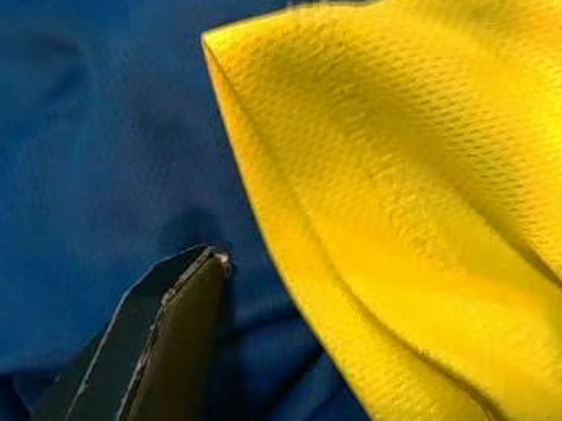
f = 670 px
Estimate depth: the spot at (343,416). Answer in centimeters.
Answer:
Looks like 10.4 centimeters.
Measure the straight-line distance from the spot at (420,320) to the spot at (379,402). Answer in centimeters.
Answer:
Straight line: 1.3 centimeters.
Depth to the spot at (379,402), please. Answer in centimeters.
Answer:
It's about 9.7 centimeters away.
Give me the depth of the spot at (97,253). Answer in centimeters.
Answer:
11.3 centimeters, roughly.
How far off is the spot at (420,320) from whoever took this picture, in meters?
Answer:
Its depth is about 0.098 meters.
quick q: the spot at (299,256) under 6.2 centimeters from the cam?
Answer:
no
